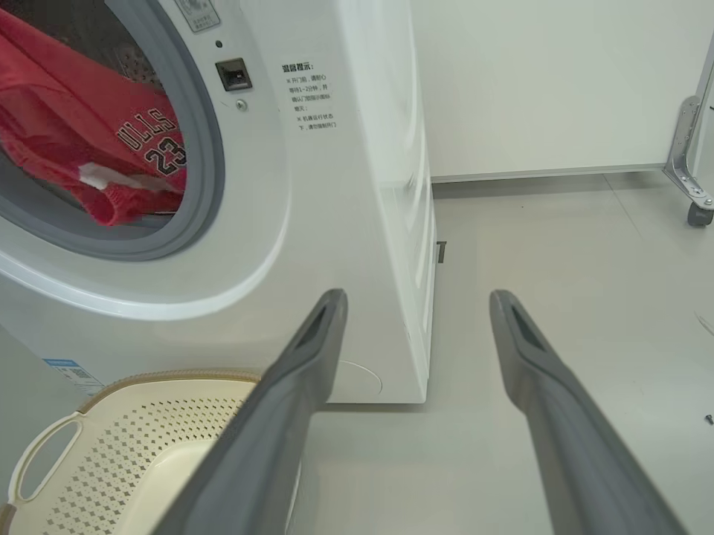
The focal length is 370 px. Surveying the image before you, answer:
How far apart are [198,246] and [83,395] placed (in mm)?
488

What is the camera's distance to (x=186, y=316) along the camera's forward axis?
1.389 ft

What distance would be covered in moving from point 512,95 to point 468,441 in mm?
642

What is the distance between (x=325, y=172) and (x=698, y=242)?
2.487 ft

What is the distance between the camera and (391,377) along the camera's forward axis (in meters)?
0.441

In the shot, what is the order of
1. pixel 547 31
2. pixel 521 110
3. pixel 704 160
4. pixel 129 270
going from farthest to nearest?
pixel 704 160 > pixel 521 110 > pixel 547 31 > pixel 129 270

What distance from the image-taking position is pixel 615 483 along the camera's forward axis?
50mm

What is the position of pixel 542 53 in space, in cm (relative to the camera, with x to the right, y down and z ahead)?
(34.1, -39.7, 63.5)

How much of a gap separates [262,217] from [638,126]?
0.779m

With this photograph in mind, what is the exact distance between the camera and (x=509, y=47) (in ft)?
2.108

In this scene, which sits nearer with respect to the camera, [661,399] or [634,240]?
[661,399]

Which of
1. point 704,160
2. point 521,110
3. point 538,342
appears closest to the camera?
point 538,342

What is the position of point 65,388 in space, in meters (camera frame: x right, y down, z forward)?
(-0.509, 0.212, 0.691)

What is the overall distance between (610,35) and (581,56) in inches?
2.15

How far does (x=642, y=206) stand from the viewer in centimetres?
73.2

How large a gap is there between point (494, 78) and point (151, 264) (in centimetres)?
66.7

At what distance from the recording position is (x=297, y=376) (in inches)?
2.93

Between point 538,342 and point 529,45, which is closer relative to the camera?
point 538,342

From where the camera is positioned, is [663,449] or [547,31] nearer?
[663,449]

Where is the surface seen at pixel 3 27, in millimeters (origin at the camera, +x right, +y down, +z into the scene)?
(-249, -170, 270)

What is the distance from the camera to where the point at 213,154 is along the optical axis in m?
0.300

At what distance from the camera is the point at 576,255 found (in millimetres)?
664

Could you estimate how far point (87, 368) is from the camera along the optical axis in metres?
0.542
